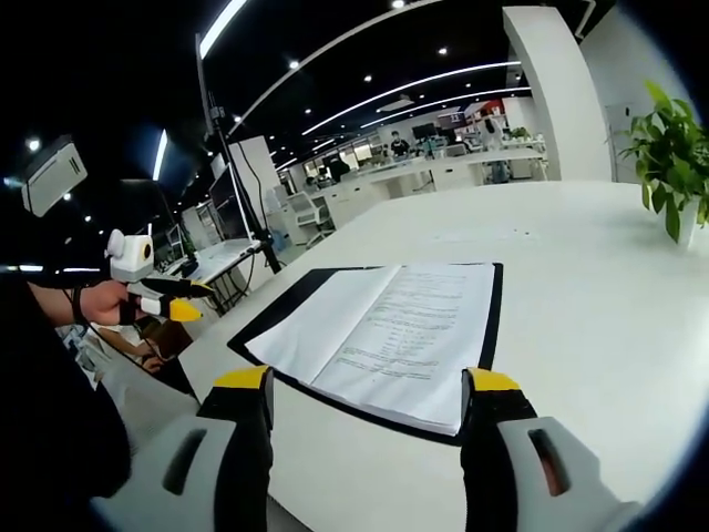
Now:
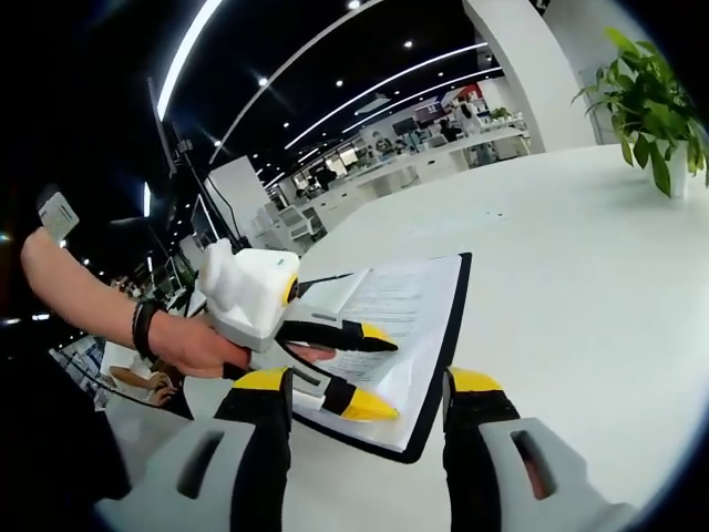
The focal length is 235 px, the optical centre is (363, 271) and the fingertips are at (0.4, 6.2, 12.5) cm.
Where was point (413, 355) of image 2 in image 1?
[458, 348]
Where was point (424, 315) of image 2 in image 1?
[464, 313]
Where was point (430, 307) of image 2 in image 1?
[469, 307]
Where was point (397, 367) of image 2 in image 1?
[442, 358]
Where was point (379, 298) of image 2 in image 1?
[417, 294]
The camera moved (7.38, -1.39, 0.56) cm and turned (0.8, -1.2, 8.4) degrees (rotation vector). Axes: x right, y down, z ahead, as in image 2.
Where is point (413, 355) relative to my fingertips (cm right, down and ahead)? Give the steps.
In image 1: (458, 348)
Lens distortion: too large to triangulate
Depth ≈ 23.4 cm
Right of the camera ≈ 5.3 cm
Down from the camera ≈ 8.9 cm
Offset = (right, down, depth) - fingertips = (5.3, 8.9, 23.4) - (0.4, 6.2, 12.5) = (4.9, 2.7, 10.9) cm
If I closed now, would that point be between the fingertips? no
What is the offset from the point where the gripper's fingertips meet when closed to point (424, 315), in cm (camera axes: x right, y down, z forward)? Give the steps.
In image 1: (464, 313)
Lens distortion: too large to triangulate
Depth ≈ 28.5 cm
Right of the camera ≈ 7.7 cm
Down from the camera ≈ 5.6 cm
Offset = (right, down, depth) - fingertips = (7.7, 5.6, 28.5) - (0.4, 6.2, 12.5) = (7.3, -0.6, 16.0) cm
If I closed now, would that point be between the fingertips? no
